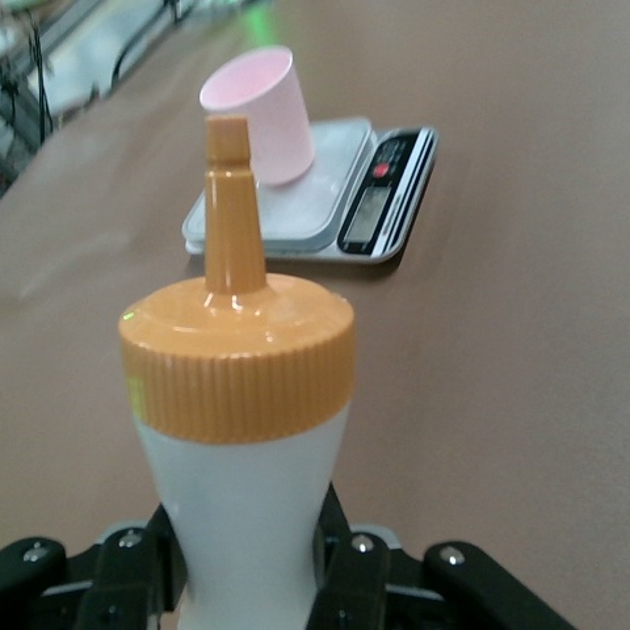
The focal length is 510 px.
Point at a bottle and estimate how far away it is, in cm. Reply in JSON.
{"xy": [240, 353], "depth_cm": 8.9}
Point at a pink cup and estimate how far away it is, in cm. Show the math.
Pixel: (276, 117)
Edge pixels: (240, 56), (273, 184)
Apparent size = √((273 − 240)² + (184 − 56)²) = 132 px
True size ≈ 10.4 cm
Depth = focal length × true size ÷ apparent size = 510 × 10.4 ÷ 132 = 40.2 cm
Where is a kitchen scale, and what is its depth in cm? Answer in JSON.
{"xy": [348, 210], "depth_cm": 39.6}
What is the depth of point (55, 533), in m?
0.352
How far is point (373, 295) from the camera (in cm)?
36.7
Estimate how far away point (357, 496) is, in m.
0.286
